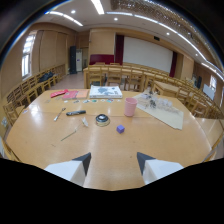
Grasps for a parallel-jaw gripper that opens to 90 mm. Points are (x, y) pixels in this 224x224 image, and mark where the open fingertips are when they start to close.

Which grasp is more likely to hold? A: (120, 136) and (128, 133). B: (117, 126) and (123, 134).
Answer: B

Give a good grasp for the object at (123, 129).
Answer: [[114, 129], [126, 131]]

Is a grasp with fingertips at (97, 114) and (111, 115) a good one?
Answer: No

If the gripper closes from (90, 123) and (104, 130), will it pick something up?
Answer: No

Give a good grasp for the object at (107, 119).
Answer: [[94, 119], [109, 121]]

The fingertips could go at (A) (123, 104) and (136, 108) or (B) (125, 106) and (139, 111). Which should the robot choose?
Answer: A

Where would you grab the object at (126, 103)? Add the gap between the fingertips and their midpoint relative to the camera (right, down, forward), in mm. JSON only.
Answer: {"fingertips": [[123, 104], [136, 108]], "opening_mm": 89, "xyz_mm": [111, -38, 530]}

